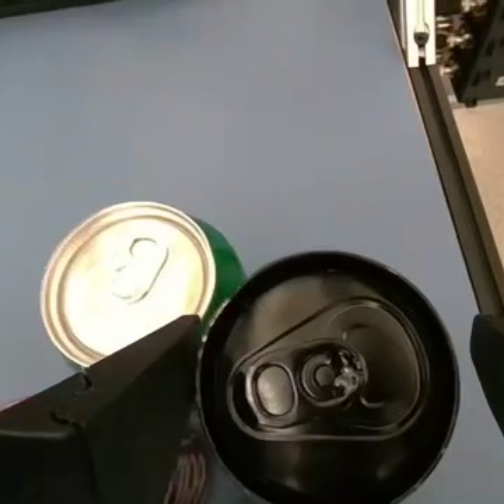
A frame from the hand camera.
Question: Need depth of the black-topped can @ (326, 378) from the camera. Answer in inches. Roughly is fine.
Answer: The range from the camera to the black-topped can @ (326, 378) is 4 inches.

